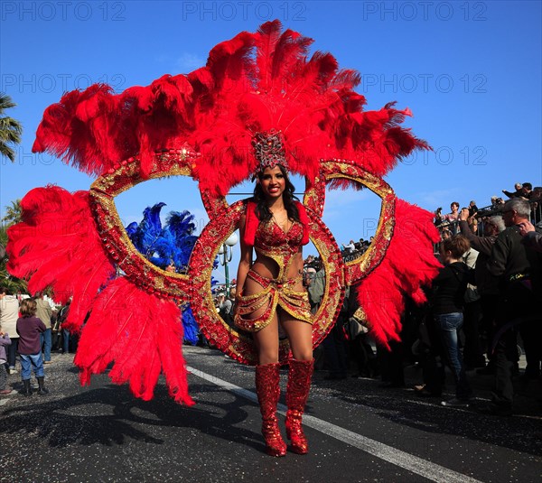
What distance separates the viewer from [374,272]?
5.53m

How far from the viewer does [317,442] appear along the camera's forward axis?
454 centimetres

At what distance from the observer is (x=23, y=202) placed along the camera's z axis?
16.0ft

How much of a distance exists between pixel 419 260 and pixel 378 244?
0.55 m

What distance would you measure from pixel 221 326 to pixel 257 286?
0.50 meters

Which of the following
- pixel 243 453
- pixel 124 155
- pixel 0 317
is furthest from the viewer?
pixel 0 317

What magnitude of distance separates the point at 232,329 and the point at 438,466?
5.82 ft

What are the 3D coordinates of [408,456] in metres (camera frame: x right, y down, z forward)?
(0.91, 1.42, 4.08)

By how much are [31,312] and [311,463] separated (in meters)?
6.71

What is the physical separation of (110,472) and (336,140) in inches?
132

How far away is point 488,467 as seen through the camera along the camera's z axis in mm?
3803

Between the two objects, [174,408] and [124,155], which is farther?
[174,408]

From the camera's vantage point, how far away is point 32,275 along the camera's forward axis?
4.74 meters

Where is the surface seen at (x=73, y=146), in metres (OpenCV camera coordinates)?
(-1.60, -0.77, 5.01)

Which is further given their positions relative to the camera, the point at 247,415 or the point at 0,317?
the point at 0,317

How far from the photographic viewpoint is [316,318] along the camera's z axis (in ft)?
15.8

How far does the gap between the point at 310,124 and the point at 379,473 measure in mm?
2833

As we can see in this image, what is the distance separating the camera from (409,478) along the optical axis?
3.59 metres

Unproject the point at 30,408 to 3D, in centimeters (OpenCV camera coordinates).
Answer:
(-279, 194, 718)

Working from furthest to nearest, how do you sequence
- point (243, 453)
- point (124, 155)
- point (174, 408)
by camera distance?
point (174, 408)
point (124, 155)
point (243, 453)

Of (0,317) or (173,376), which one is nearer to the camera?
(173,376)

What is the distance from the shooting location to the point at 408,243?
18.8 ft

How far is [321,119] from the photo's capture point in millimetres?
5406
